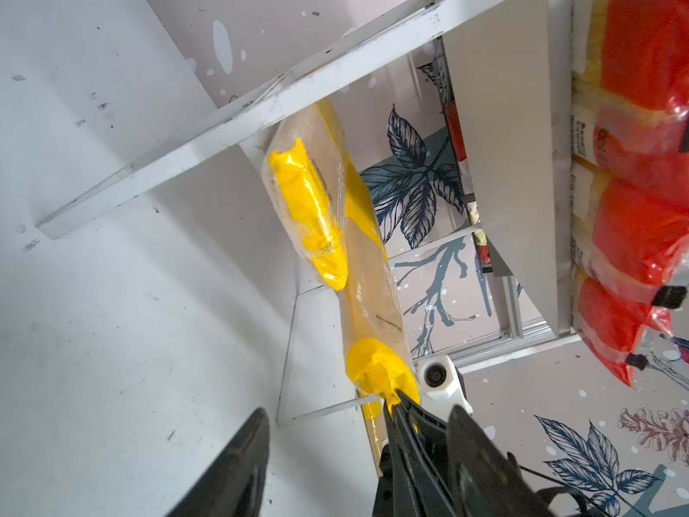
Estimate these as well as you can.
Prompt: Find out if point (x=403, y=360) is farther than 18 inches from the camera
Response: no

Prompt: Between point (x=609, y=419) and point (x=47, y=201), how far is it? No need to be exact.
Response: 40 inches

Prompt: What's the z-distance of point (x=283, y=478) from the camera? No need to be exact.
Response: 13 inches

